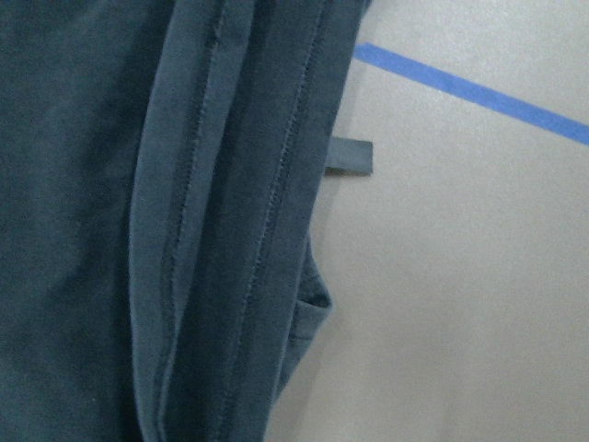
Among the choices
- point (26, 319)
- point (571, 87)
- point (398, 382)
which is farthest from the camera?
point (571, 87)

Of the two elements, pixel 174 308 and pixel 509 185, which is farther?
pixel 509 185

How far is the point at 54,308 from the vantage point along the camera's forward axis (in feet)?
0.58

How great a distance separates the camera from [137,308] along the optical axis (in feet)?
0.59

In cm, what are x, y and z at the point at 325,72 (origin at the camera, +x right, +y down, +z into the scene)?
(1.4, -7.0, 20.1)

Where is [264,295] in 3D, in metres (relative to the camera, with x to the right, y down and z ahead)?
(-0.014, 0.033, 0.185)

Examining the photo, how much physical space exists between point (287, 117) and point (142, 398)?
137 millimetres

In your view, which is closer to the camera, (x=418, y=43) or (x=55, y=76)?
(x=55, y=76)

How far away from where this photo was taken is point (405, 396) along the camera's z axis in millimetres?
198

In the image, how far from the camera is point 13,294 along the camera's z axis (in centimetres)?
17.3

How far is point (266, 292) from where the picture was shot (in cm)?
18.5

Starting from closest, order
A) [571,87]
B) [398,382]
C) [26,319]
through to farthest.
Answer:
[26,319], [398,382], [571,87]

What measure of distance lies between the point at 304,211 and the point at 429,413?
0.11 metres

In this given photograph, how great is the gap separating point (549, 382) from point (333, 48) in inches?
7.53

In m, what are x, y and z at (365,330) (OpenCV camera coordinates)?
(0.033, 0.052, 0.199)

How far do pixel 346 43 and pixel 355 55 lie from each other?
0.41 inches

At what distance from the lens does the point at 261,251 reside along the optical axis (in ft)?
0.62

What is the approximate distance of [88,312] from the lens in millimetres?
182

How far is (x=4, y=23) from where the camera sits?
0.598 feet

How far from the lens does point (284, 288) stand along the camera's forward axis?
186mm

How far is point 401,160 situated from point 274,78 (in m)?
0.07

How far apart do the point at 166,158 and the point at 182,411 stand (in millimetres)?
108

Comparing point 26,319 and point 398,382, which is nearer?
point 26,319
